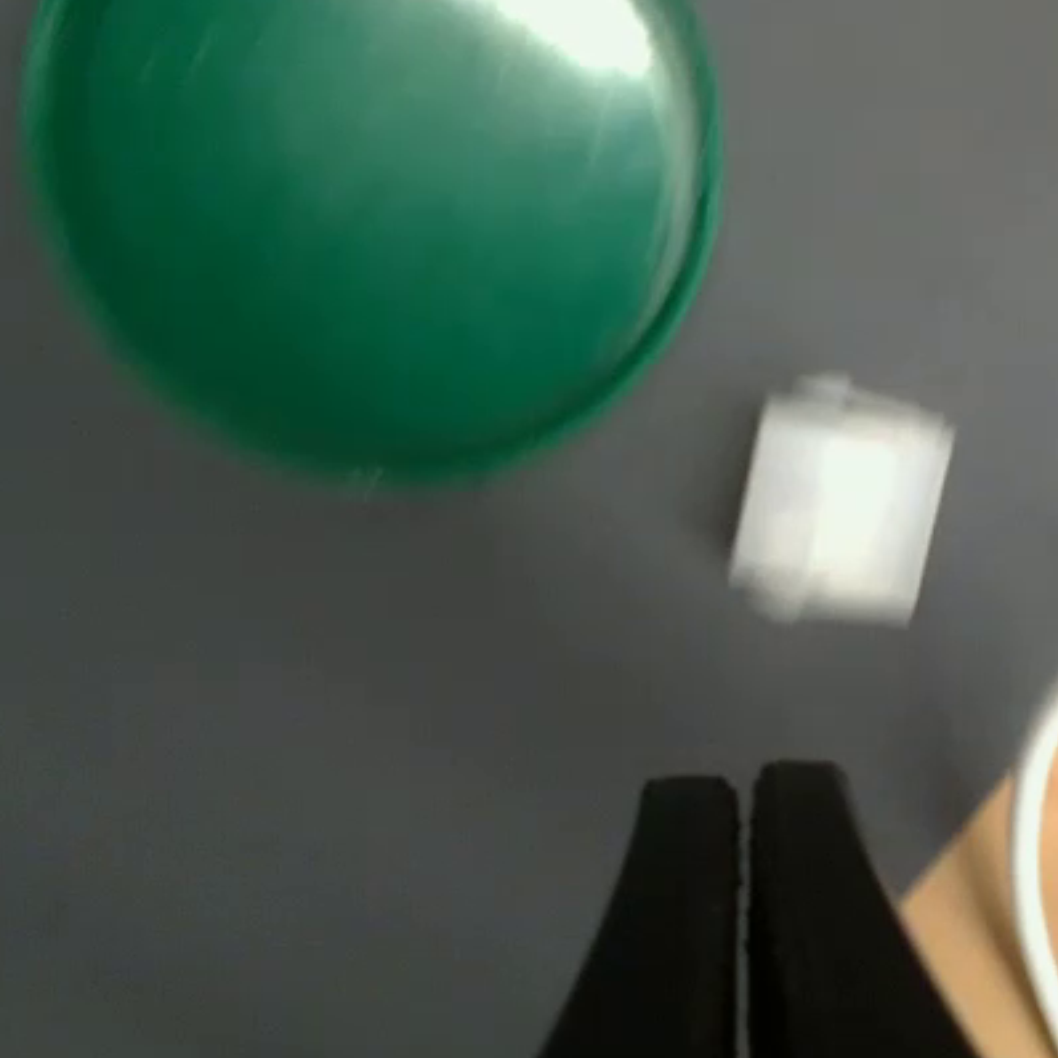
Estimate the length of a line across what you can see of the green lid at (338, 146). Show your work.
True span ≈ 9.0 cm
Edges: (27, 146), (719, 146)
Apparent span = 719 - 27 = 692 px
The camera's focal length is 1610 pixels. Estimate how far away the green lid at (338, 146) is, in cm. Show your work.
Depth = focal length × true span / apparent span = 1610 × 9.0 / 692 = 20.9 cm
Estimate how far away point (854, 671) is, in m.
0.222
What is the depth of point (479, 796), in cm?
22.8
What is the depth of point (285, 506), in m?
0.222
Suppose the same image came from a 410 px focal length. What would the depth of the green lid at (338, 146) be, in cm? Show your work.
Depth = focal length × true span / apparent span = 410 × 9.0 / 692 = 5.3 cm
